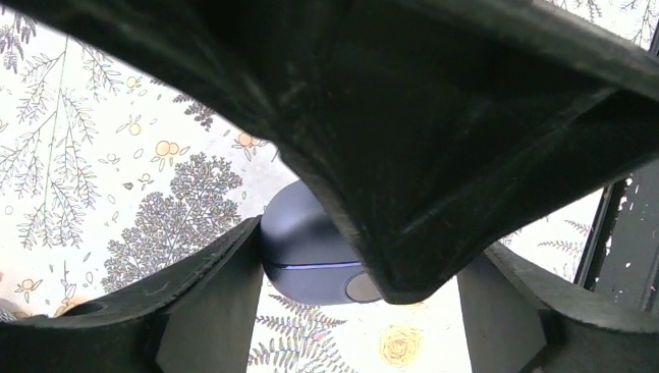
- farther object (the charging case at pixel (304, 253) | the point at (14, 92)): The point at (14, 92)
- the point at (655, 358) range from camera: 5 cm
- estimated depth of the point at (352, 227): 8 cm
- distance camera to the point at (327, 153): 6 cm
